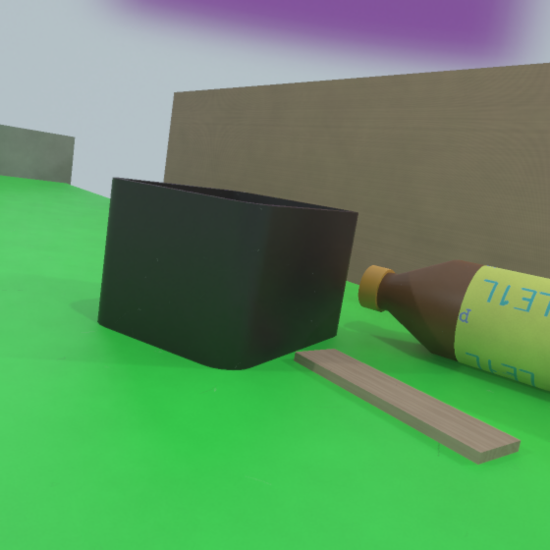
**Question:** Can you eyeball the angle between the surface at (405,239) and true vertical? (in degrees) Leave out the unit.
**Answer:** 0

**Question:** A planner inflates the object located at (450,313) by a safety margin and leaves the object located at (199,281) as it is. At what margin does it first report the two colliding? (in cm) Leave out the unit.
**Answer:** 1.3

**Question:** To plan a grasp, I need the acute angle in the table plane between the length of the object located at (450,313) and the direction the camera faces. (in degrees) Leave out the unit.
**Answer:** 54

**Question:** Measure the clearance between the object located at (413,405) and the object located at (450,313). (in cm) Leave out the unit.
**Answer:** 5.7

